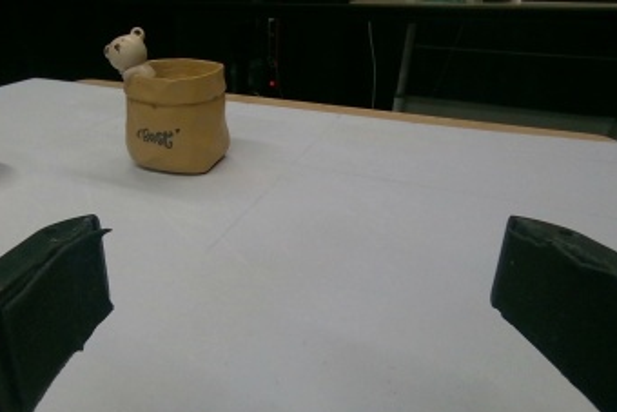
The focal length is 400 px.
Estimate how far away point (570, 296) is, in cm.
6.9
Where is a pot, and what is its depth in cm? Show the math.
Location: (178, 117)
Edge pixels: (126, 102), (226, 98)
Span in pixels = sqrt((226 - 126)^2 + (102 - 98)^2) = 100 px
True span: about 7.6 cm
Depth = focal length * true span / span in pixels = 400 * 7.6 / 100 = 30.4 cm
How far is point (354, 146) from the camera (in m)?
0.369
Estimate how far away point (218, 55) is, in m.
1.675
